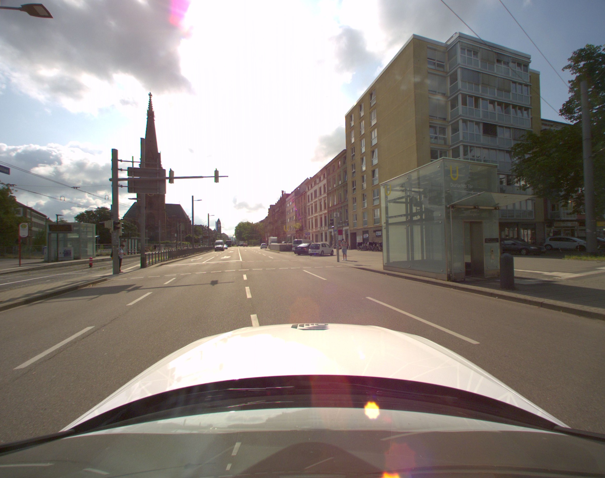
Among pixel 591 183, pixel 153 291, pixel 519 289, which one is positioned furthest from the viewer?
pixel 591 183

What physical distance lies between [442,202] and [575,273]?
6.13 m

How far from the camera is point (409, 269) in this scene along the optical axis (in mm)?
9579

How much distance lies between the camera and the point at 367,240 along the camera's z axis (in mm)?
33728

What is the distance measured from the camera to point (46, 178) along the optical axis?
761 centimetres

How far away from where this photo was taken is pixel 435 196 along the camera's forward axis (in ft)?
27.8

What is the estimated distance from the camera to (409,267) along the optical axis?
31.6 ft

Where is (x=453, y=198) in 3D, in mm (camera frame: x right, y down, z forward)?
(5662, -1504, 8731)

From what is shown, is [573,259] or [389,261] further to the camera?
[573,259]

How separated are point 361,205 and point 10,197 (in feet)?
290

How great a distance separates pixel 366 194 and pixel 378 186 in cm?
2280

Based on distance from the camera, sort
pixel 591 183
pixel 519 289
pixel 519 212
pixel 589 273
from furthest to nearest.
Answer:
pixel 519 212 → pixel 591 183 → pixel 589 273 → pixel 519 289

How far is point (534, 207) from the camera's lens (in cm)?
2958

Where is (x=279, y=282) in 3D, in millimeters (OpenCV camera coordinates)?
(-1025, 1652, 8462)

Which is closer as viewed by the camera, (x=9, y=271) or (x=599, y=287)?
(x=599, y=287)

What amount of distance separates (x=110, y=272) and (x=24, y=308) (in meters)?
9.75

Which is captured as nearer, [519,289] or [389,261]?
[519,289]

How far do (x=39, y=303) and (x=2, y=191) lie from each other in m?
89.9

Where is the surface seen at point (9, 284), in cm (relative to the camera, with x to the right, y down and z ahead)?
(-1375, 215, 1048)

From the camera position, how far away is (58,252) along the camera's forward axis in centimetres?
2505

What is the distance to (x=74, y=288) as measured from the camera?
26.2 ft

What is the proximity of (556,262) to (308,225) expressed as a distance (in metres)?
51.2

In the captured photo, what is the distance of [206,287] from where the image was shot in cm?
776
